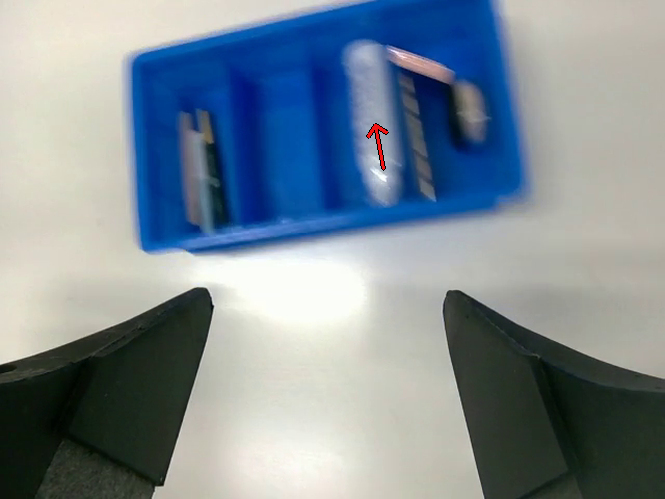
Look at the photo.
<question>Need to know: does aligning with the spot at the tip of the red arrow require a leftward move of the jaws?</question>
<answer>No</answer>
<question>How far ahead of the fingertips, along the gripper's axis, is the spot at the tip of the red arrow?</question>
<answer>About 24.9 centimeters</answer>
